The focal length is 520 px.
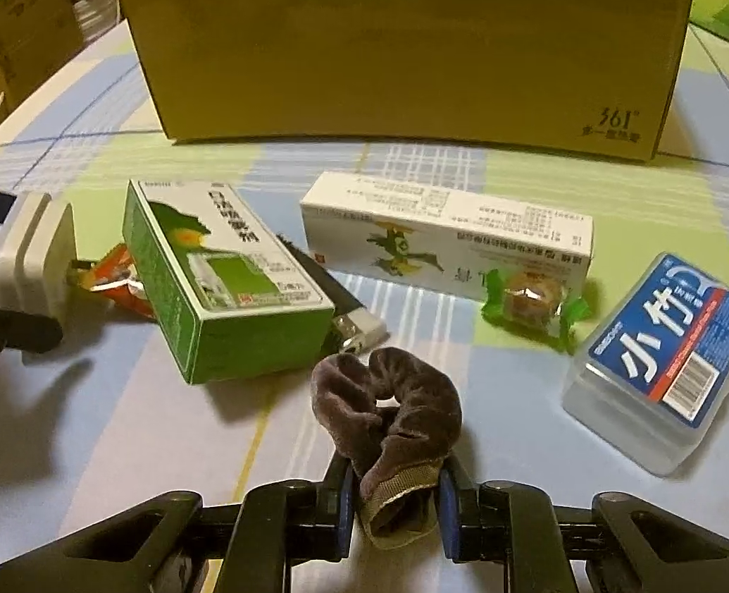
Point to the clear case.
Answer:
(664, 363)

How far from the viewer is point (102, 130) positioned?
391mm

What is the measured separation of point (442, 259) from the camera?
221 millimetres

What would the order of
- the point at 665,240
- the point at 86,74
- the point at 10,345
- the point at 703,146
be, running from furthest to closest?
the point at 86,74 > the point at 703,146 > the point at 665,240 > the point at 10,345

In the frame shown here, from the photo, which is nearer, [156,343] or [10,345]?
[10,345]

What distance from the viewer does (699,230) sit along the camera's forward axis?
0.25 metres

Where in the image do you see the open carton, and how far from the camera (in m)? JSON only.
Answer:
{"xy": [403, 53], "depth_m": 0.275}

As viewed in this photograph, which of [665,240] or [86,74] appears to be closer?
[665,240]

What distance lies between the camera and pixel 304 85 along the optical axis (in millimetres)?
303

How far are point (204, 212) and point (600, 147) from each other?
9.10 inches

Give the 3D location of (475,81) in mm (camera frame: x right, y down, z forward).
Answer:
(62, -123, 279)

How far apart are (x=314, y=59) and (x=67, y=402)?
22.6cm

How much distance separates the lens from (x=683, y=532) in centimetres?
6.8

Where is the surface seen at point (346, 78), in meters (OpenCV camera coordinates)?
(-0.012, -0.129, 0.295)

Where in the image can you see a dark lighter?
(340, 307)

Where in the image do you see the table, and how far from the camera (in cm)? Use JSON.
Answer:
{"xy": [44, 469], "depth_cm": 18.8}

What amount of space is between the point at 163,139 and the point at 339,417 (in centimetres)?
31.3

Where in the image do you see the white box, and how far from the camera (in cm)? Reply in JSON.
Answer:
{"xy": [446, 240], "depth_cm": 21.3}

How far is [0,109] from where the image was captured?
3.097 ft

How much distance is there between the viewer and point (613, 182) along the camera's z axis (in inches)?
11.12

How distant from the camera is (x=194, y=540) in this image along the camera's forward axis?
0.273 ft

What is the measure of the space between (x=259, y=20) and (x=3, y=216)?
178 mm

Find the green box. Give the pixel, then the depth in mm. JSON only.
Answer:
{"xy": [220, 285], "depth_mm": 185}
